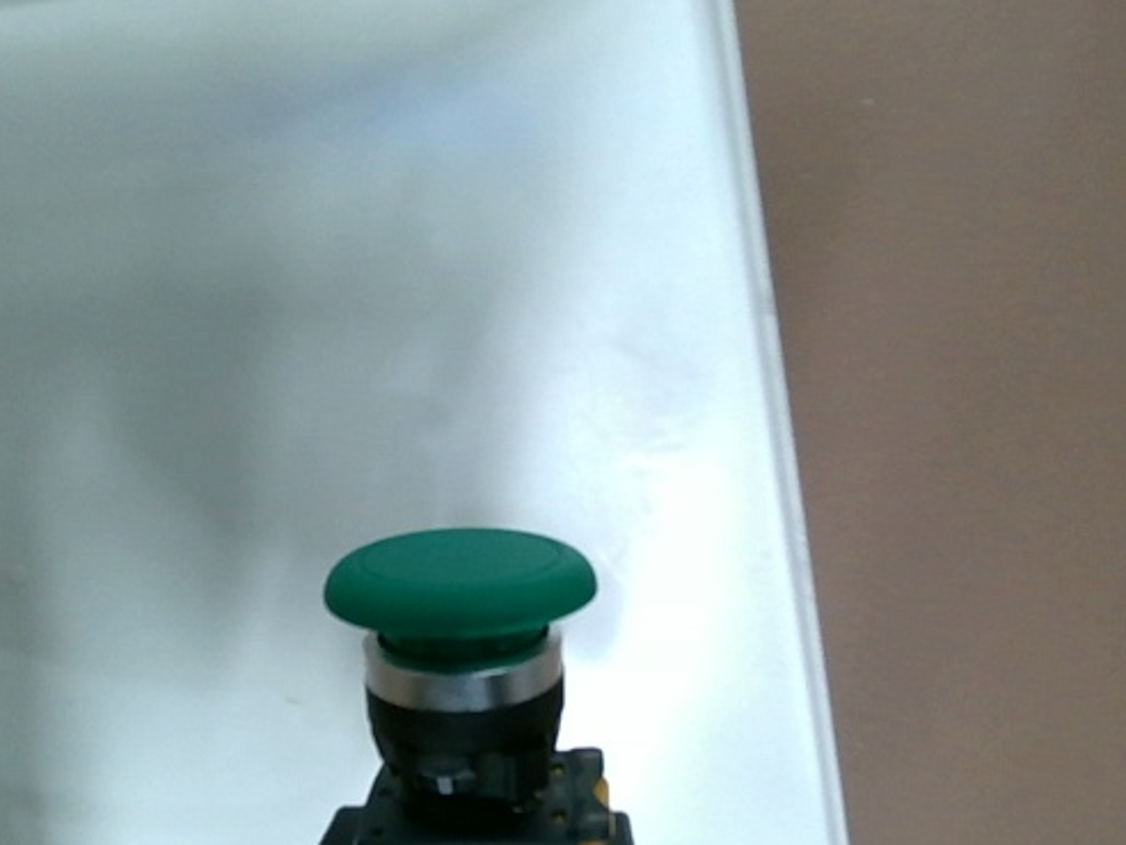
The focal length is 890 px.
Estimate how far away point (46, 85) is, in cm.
21.2
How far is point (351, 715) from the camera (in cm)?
23.6
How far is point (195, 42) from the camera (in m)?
0.214
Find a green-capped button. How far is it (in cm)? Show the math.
Location: (456, 594)
Edges: (326, 595), (593, 595)
Size in pixels = 593 − 326 = 267 px
True size ≈ 4.1 cm
Depth = focal length × true size ÷ size in pixels = 890 × 4.1 ÷ 267 = 13.7 cm
